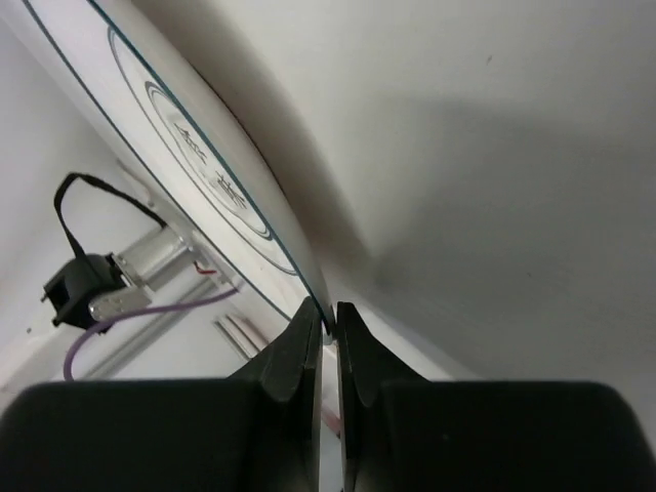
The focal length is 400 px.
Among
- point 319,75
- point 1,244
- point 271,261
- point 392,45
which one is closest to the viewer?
point 392,45

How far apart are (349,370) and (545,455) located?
55mm

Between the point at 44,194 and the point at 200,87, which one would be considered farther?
the point at 44,194

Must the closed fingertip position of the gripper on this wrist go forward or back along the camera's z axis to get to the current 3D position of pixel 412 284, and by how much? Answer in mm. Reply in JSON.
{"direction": "back", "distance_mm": 40}

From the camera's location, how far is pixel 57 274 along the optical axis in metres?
0.471

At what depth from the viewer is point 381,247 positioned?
10.7cm

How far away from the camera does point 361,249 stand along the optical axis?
0.392 ft

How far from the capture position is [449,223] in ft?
0.249

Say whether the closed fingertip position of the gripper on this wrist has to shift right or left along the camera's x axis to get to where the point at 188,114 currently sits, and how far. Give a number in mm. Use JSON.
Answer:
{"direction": "left", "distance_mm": 37}

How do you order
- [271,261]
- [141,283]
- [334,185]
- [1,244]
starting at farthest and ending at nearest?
[1,244], [141,283], [271,261], [334,185]

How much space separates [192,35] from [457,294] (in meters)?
0.101

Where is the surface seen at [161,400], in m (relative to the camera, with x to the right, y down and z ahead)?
(-0.014, 0.012, 0.032)

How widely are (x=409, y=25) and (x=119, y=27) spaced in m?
0.090

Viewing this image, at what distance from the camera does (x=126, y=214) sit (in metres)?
0.814

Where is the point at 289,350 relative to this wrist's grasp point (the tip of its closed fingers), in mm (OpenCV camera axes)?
(-8, 2, -54)

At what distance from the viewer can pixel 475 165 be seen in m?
0.061

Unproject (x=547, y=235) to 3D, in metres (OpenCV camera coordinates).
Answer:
(0.031, -0.002, 0.059)

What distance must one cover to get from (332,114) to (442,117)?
0.031 m

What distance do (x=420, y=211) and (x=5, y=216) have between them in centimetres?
86.1

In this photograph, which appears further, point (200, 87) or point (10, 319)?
point (10, 319)

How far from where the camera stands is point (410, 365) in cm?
16.4

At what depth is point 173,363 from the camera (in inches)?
32.51

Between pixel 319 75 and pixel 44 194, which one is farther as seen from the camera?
pixel 44 194

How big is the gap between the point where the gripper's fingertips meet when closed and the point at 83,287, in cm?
40.7

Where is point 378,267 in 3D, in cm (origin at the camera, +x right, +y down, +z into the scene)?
(1.3, 0.5, 11.9)

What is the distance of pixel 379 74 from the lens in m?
0.064

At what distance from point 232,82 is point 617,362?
11.1cm
